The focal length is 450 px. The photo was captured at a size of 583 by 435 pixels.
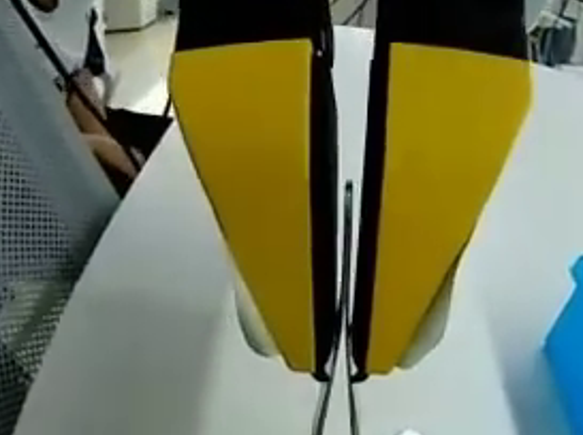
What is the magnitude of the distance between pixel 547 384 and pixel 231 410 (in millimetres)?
143

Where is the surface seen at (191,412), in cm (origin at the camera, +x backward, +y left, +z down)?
(-15.9, 4.0, 7.4)

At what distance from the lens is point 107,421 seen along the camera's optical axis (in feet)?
0.501

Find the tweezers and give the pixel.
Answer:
(353, 427)

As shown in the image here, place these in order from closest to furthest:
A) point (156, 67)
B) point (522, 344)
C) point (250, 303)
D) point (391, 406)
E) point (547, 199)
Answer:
point (250, 303) < point (391, 406) < point (522, 344) < point (547, 199) < point (156, 67)

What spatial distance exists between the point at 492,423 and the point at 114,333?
6.67 inches

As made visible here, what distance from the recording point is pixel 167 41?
336.5cm

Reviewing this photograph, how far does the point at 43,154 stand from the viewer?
233 mm

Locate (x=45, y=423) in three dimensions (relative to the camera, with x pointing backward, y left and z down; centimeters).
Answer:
(-14.8, 10.1, 7.7)

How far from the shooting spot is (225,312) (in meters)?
0.203

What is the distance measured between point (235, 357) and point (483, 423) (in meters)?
0.108

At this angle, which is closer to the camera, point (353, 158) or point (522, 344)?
point (522, 344)

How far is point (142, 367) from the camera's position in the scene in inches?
6.88

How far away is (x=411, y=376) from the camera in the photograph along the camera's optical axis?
6.98 inches

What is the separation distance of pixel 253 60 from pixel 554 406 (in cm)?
19.0

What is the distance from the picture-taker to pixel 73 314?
0.196 m

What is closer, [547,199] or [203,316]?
[203,316]

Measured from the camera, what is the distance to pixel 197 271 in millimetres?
224
